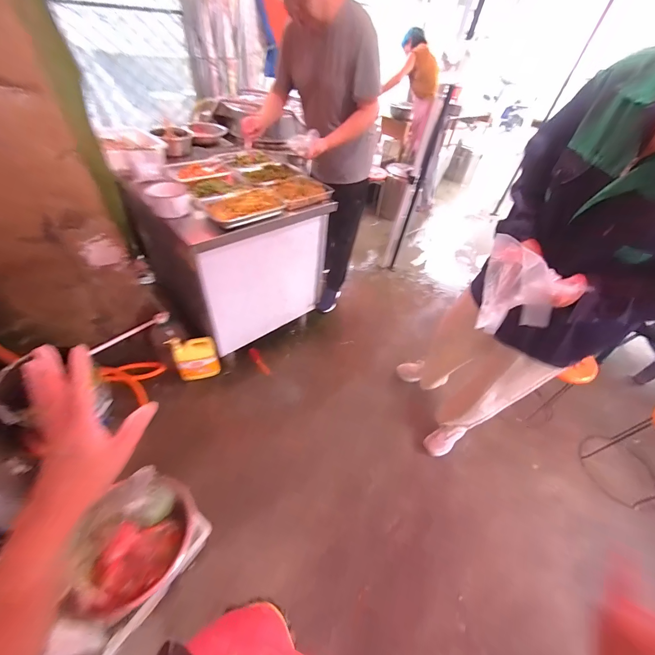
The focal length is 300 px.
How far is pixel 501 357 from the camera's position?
1052mm

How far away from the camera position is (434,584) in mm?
1139

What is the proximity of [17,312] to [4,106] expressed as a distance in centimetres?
74.5

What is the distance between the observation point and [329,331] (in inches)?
82.70

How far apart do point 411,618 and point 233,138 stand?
270.8cm

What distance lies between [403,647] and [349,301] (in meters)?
1.710

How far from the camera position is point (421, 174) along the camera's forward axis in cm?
195.4

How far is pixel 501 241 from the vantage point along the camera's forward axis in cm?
64.9

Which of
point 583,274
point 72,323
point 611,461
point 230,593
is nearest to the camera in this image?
point 583,274

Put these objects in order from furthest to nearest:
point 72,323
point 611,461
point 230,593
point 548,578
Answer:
1. point 611,461
2. point 72,323
3. point 548,578
4. point 230,593

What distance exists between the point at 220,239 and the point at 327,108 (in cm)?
87.2

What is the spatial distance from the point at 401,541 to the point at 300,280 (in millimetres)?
1292

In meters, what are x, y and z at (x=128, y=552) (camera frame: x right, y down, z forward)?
(-0.557, 0.628, 0.845)

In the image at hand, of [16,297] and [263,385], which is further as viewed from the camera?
[263,385]

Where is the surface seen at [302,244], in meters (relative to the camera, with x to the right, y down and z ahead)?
(-0.125, -0.407, 1.487)

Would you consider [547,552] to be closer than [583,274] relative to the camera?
No

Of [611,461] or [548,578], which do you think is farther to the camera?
[611,461]

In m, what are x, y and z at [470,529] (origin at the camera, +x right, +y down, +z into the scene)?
(0.601, 0.853, 1.274)

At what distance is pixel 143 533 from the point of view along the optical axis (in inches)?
35.21

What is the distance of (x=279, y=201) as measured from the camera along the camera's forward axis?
132.3 cm

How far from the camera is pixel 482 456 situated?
1.439 meters

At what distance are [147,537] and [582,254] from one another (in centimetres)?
136.6

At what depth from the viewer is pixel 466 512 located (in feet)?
4.329
